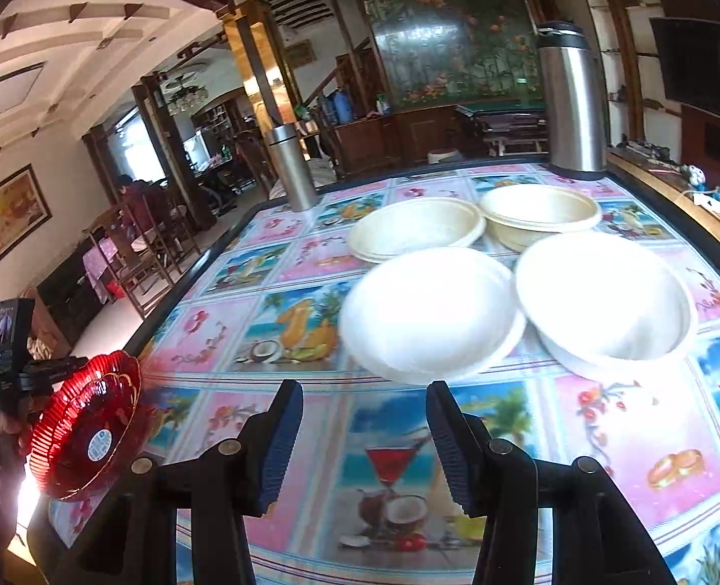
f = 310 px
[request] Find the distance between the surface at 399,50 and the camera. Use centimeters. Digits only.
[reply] 249.1
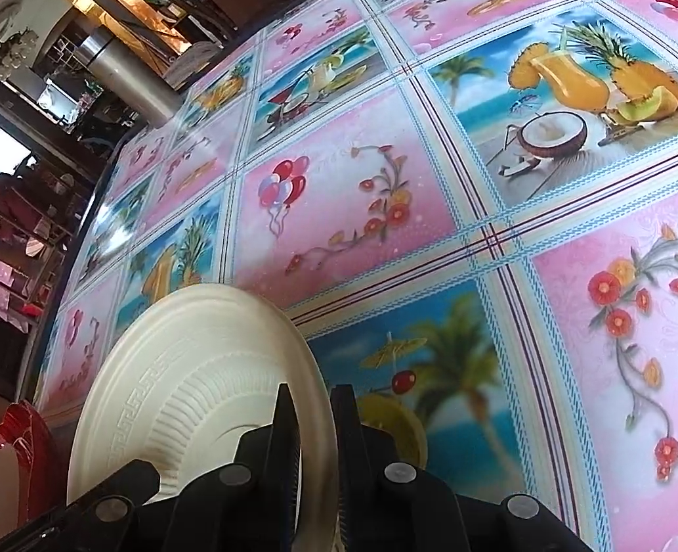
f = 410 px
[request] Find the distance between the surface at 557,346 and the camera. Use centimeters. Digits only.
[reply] 11.4
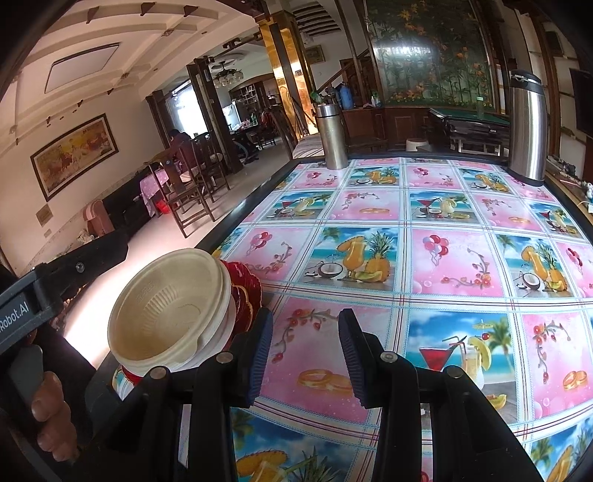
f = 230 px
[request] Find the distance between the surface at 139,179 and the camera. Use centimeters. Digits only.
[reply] 340.6
